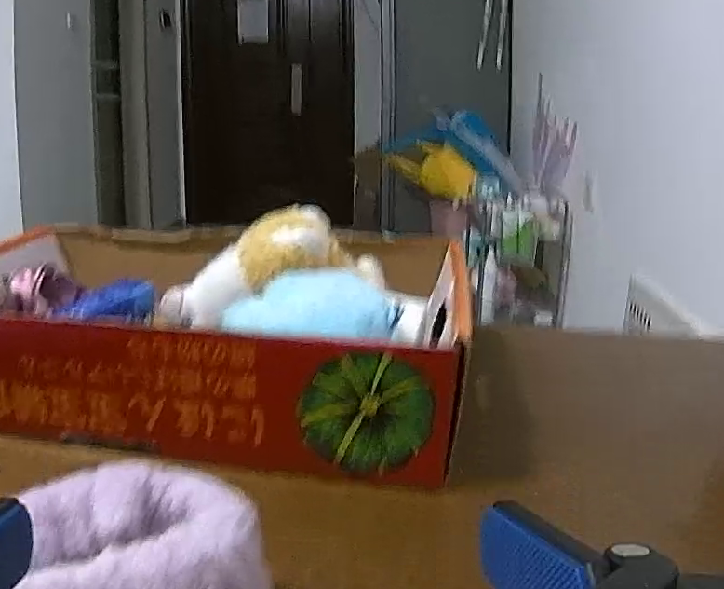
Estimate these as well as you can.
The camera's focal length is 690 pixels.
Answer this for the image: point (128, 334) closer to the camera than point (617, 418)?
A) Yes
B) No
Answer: A
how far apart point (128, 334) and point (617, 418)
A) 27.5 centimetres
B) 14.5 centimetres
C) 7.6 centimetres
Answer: A
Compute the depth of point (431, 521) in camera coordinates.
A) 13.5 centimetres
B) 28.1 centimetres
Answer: B
